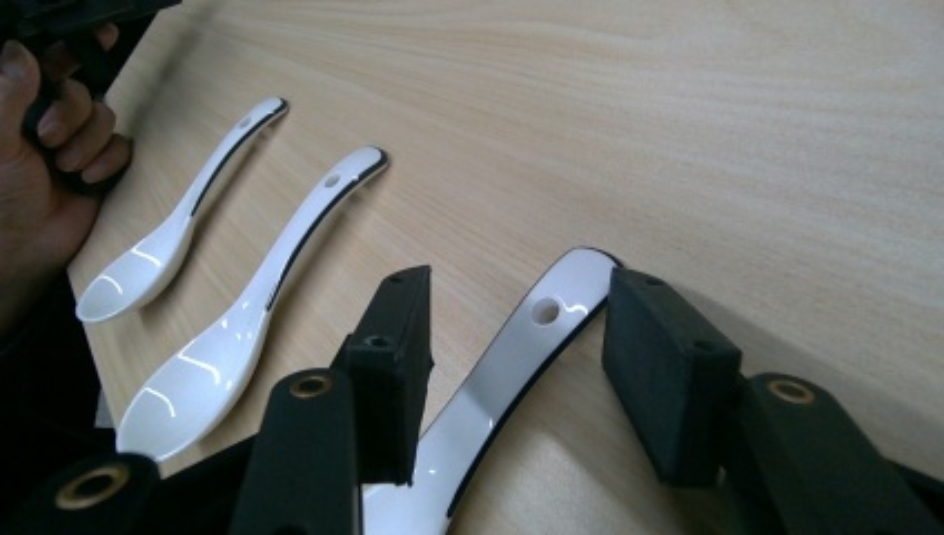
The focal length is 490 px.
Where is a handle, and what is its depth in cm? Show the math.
Pixel: (361, 163)
Opposite edges: (249, 300), (373, 148)
Size in the image = √((373 - 249)² + (300 - 148)²) = 196 px
Physical size ≈ 7.0 cm
Depth = focal length · physical size / size in the image = 490 · 7.0 / 196 = 17.5 cm
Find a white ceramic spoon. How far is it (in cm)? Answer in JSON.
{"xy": [404, 509], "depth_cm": 11.2}
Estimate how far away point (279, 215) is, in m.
0.203
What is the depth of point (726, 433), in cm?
6.6
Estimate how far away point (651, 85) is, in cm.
12.8
